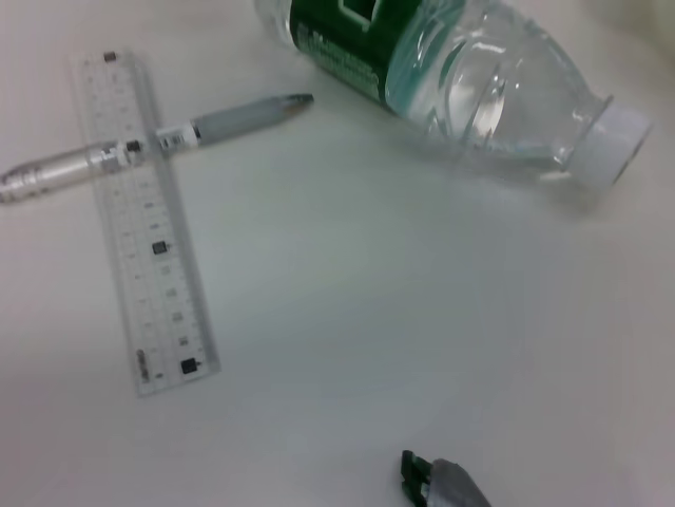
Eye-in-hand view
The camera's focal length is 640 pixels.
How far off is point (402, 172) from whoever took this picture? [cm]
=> 27.6 centimetres.
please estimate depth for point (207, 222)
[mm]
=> 262 millimetres.
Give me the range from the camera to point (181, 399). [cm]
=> 22.4 centimetres.
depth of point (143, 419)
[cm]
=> 22.0 centimetres.
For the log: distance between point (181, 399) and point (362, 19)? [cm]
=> 16.0 centimetres.
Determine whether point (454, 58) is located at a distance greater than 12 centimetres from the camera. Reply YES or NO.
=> YES.
